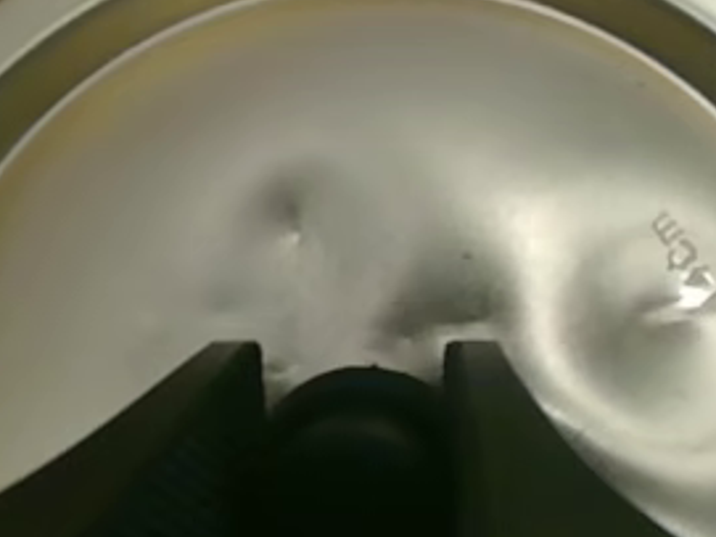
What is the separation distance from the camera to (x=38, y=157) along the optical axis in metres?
0.151

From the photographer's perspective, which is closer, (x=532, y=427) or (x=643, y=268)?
(x=532, y=427)

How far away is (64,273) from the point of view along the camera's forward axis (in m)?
0.152

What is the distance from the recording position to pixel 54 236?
5.99 inches

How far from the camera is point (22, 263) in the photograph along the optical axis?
153 mm

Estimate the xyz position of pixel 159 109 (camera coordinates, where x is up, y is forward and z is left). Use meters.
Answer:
(0.023, 0.149, 0.028)

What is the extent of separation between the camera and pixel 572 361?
141mm

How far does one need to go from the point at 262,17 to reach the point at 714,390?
8.0cm

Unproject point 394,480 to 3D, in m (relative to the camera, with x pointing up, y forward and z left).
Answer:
(-0.023, 0.118, -0.004)

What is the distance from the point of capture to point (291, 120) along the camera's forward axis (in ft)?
0.480

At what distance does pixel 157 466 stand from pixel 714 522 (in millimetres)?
72

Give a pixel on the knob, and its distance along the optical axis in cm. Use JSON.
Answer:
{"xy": [347, 517], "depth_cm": 11.9}

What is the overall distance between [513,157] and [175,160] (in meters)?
0.048

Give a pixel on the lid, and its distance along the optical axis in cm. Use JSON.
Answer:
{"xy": [394, 215], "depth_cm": 14.5}

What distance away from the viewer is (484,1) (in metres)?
0.142

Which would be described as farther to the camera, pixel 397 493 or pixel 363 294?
pixel 363 294

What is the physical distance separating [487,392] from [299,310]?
4.3cm

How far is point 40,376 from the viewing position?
15.3cm
